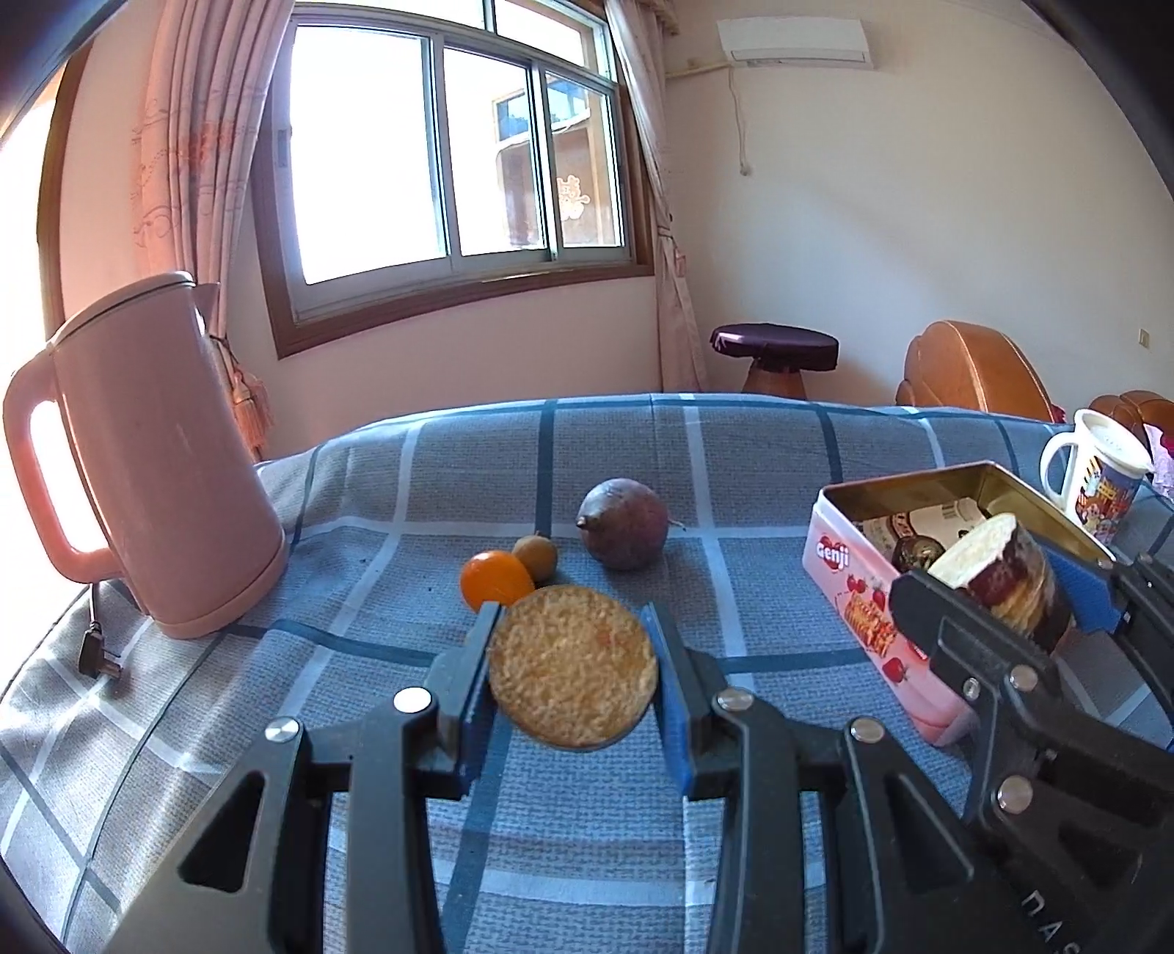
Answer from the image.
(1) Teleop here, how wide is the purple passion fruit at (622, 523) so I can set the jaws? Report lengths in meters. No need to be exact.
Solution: about 0.05 m
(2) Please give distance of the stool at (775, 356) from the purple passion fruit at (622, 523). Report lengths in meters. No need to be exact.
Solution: about 1.81 m
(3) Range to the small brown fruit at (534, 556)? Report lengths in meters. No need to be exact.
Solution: about 0.25 m
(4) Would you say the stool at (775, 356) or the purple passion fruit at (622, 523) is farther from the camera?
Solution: the stool
